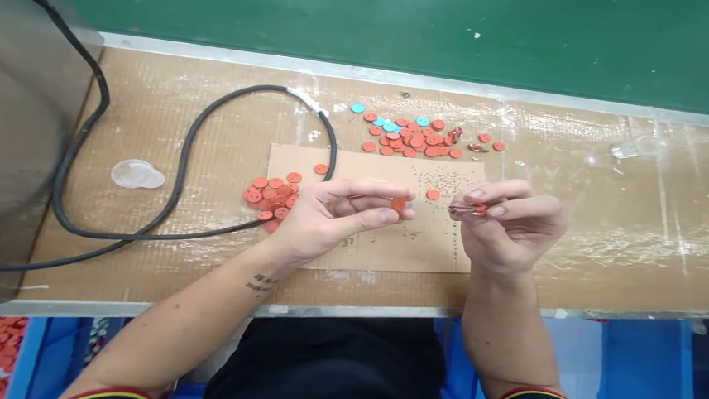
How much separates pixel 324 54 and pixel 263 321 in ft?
1.723

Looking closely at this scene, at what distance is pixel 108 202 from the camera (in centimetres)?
26.8

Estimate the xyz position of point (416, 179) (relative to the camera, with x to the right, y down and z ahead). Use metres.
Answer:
(0.079, -0.035, 0.343)

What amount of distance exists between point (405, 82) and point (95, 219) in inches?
17.52

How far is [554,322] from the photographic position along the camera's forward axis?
57.9 centimetres

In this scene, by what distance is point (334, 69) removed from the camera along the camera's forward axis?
35.6cm

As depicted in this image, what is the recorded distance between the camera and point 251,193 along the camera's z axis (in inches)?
11.60

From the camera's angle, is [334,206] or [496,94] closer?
[334,206]

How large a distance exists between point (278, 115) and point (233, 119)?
0.056m

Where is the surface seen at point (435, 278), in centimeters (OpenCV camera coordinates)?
(10.0, 13.0, 32.8)

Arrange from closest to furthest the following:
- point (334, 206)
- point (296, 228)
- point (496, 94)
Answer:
1. point (296, 228)
2. point (334, 206)
3. point (496, 94)

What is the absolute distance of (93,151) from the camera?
27.2cm

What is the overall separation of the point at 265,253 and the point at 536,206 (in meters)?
0.203

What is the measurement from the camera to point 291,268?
9.12 inches

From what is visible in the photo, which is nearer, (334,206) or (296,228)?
(296,228)

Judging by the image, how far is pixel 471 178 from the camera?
1.196ft

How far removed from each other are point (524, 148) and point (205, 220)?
450 mm

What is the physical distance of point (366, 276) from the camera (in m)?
0.311

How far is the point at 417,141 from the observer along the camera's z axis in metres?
0.353

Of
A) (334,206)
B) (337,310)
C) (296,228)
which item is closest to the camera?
(296,228)

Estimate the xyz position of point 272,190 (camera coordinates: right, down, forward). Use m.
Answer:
(-0.098, -0.015, 0.301)

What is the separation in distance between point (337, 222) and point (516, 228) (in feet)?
0.476

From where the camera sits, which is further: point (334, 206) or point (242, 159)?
point (242, 159)
